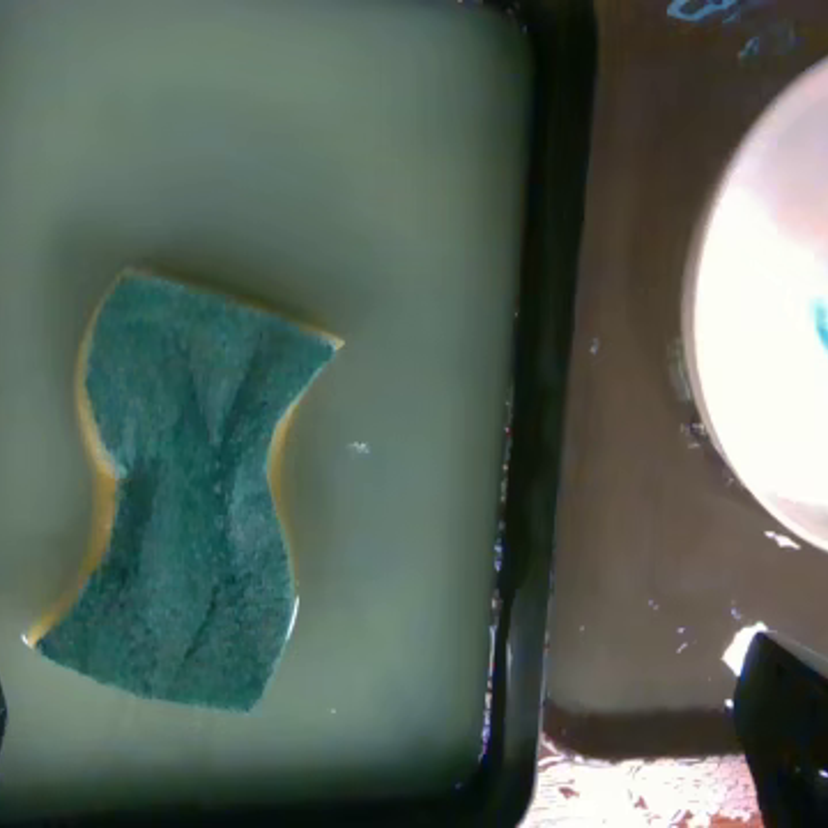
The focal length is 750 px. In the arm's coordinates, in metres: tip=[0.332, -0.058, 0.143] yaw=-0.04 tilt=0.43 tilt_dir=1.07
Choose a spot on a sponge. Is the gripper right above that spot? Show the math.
Sponge: at (192, 493)
Where the gripper would land: (279, 488)
Error right in the image ≈ -0.026 m
Error up in the image ≈ 0.001 m
Image right, in the arm's axes = (cos(yaw), sin(yaw)) = (cos(-0.04), sin(-0.04)) = (0.999, -0.040)
Image up, in the arm's axes = (-sin(yaw), cos(yaw)) = (0.040, 0.999)
Move = error right × image right + error up × image up = -0.026 × (0.999, -0.040) + 0.001 × (0.040, 0.999) = (-0.026, 0.002) m
Target = tip + move = (0.332, -0.058) + (-0.026, 0.002) = (0.306, -0.056) m
Length of the move = √((-0.026)² + 0.002²) = 0.026 m
Lined up (within 0.02 m)? 0.026 ≥ 0.02, so no
